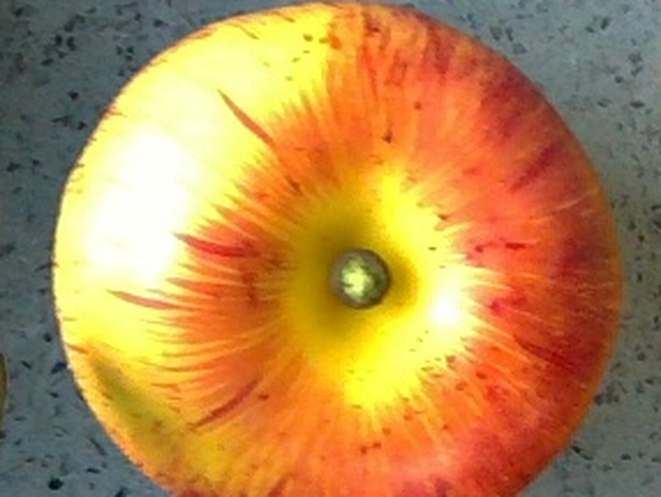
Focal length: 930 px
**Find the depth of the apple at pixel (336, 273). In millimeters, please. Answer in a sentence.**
The camera's distance to the apple at pixel (336, 273) comes out to 106 mm.

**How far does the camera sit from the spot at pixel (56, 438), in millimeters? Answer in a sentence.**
The spot at pixel (56, 438) lies at roughly 162 mm from the camera.

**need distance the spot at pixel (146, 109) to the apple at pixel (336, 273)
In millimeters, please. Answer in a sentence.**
Taking depth into account, the spot at pixel (146, 109) and the apple at pixel (336, 273) are 29 mm apart.

